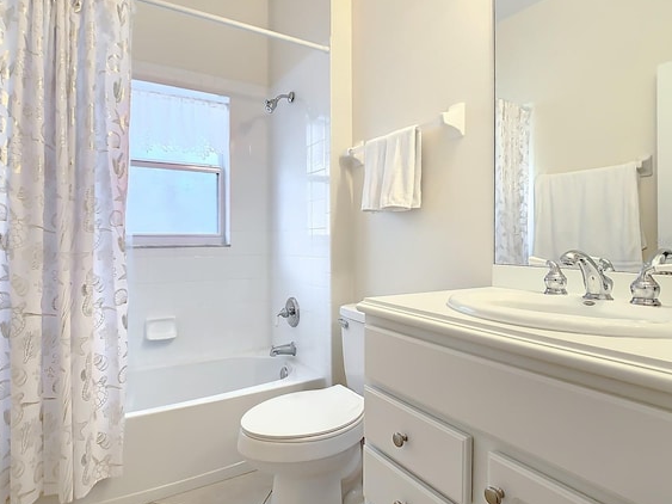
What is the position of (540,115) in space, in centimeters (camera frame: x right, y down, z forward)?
(58, -39, 115)

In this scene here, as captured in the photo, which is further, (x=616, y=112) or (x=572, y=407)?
(x=616, y=112)

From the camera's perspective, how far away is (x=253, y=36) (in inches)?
96.2

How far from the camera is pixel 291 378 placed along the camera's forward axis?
6.38 feet

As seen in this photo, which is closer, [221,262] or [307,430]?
[307,430]

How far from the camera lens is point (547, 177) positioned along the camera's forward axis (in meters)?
1.14

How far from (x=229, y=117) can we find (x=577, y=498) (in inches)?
92.7

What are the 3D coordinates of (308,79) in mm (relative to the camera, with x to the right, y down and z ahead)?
(-149, -919, 2058)

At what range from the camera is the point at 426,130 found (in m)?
1.49

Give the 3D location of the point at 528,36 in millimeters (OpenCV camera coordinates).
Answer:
(565, -636, 1167)

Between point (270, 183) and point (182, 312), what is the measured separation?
0.96m

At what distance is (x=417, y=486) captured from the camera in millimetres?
847

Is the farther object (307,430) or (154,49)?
(154,49)

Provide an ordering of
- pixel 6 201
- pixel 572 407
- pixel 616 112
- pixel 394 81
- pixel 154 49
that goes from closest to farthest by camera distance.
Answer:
1. pixel 572 407
2. pixel 616 112
3. pixel 6 201
4. pixel 394 81
5. pixel 154 49

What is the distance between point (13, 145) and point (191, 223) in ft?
3.79

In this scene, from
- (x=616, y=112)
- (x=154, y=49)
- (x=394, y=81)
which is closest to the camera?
(x=616, y=112)

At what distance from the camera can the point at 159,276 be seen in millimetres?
2163

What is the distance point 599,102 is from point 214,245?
1988 mm

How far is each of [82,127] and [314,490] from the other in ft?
4.92

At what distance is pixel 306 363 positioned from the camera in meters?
2.07

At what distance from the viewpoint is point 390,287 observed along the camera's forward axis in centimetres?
170

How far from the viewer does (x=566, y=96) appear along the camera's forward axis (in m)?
1.08

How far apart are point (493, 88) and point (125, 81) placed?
1307mm
